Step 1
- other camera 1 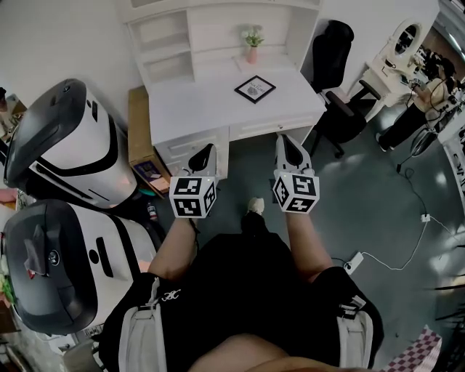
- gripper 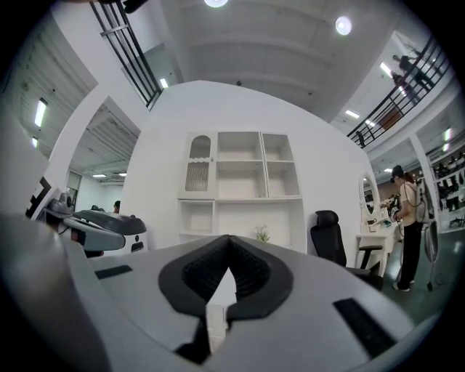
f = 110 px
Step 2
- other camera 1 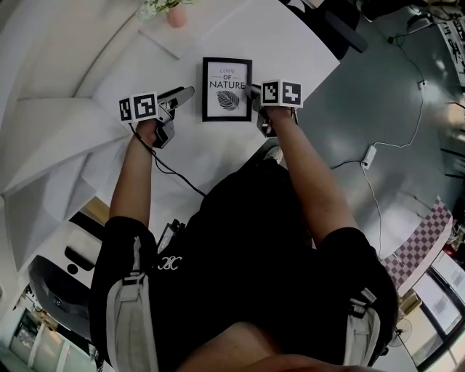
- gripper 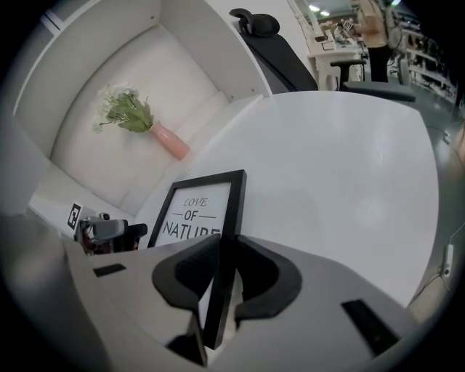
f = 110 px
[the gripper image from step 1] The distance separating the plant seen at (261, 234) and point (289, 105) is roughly 202 centimeters.
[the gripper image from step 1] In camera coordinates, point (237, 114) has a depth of 142 centimeters.
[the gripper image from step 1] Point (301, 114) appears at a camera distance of 145 centimeters.
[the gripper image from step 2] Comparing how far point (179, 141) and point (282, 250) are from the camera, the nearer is point (282, 250).
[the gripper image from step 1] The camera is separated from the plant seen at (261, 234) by 82 centimeters.
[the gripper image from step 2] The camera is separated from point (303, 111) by 16 centimeters.
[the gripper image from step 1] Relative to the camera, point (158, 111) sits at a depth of 162 centimeters.
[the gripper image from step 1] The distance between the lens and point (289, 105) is 152 centimeters.
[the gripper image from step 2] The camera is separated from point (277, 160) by 14 centimeters.
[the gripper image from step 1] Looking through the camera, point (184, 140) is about 132 centimeters away.
